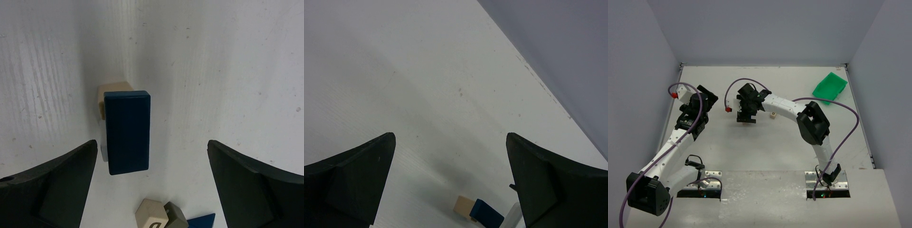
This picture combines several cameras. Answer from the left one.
In this image, is the long dark blue block at (x=129, y=143) narrower than 5.8 centimeters? Yes
nearer the camera? the wood block tower at (x=124, y=119) or the table at (x=228, y=71) The wood block tower
